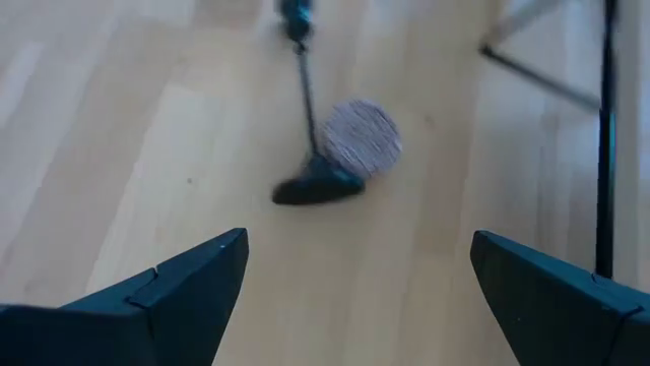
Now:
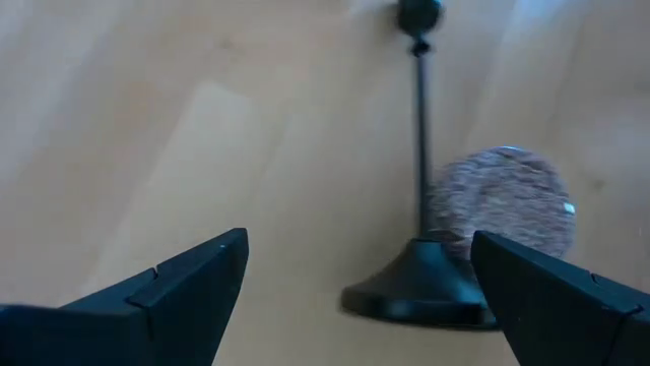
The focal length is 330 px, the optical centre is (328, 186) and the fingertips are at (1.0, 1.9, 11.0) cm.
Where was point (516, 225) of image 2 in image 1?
[366, 146]
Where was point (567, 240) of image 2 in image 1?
[396, 152]
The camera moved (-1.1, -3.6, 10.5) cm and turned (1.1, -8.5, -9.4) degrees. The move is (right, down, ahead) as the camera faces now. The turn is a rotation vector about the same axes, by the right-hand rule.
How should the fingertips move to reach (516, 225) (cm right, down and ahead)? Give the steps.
In image 1: (366, 146)
Lens distortion: small
Corrected for the turn = (366, 146) rotated by (-1.1, 8.5, 9.4) degrees = (422, 162)
Shift in x = 422 - 516 = -94 px
Pixels from centre = 422 - 328 = 94 px
Depth = (focal length · move right - pixels from centre · move ahead) / shift = (330 · (-1.1) - 94 · 10.5) / (-94) = (-363 - 987) / (-94) = -1350 / (-94) = 14.4 cm
Right of the camera = (x - centre x) · depth / focal length = (516 - 328) · 14.4 / 330 = 8.2 cm
Down from the camera = (y - centre y) · depth / focal length = (225 - 186) · 14.4 / 330 = 1.7 cm
From the fingertips = (right, down, depth) - fingertips = (8.2, 1.7, 14.4) - (1.0, 1.9, 11.0) = (7.2, -0.2, 3.4) cm
Between the fingers? no
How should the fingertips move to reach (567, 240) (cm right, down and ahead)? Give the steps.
In image 1: (396, 152)
Lens distortion: small
Corrected for the turn = (396, 152) rotated by (-1.1, 8.5, 9.4) degrees = (453, 173)
Shift in x = 453 - 567 = -114 px
Pixels from centre = 453 - 328 = 125 px
Depth = (focal length · move right - pixels from centre · move ahead) / shift = (330 · (-1.1) - 125 · 10.5) / (-114) = (-363 - 1312.5) / (-114) = -1675.5 / (-114) = 14.7 cm
Right of the camera = (x - centre x) · depth / focal length = (567 - 328) · 14.7 / 330 = 10.6 cm
Down from the camera = (y - centre y) · depth / focal length = (240 - 186) · 14.7 / 330 = 2.4 cm
From the fingertips = (right, down, depth) - fingertips = (10.6, 2.4, 14.7) - (1.0, 1.9, 11.0) = (9.6, 0.5, 3.7) cm
Between the fingers? no
